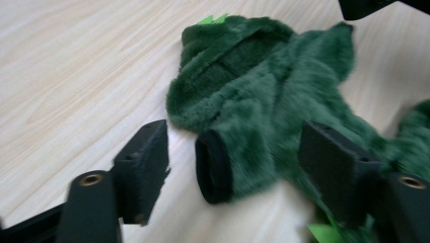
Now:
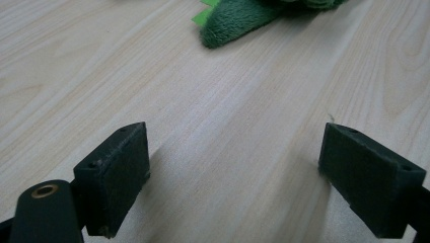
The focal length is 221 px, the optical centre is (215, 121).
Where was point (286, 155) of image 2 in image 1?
out of view
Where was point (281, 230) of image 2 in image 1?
out of view
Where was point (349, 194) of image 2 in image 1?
on the gripper
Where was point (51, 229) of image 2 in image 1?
on the gripper
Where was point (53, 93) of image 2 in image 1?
out of view
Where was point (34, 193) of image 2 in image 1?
on the gripper
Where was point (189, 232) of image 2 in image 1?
out of view
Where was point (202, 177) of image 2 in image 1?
out of view
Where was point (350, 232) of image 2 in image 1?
out of view
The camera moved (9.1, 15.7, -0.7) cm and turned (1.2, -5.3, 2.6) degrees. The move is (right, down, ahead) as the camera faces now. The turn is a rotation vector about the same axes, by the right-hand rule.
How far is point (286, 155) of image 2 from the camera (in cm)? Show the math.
Same point in image 1: out of view, so can't triangulate
Estimated depth ≈ 10.6 cm
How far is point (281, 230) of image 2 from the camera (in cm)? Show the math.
Same point in image 1: out of view, so can't triangulate
Estimated depth ≈ 9.1 cm
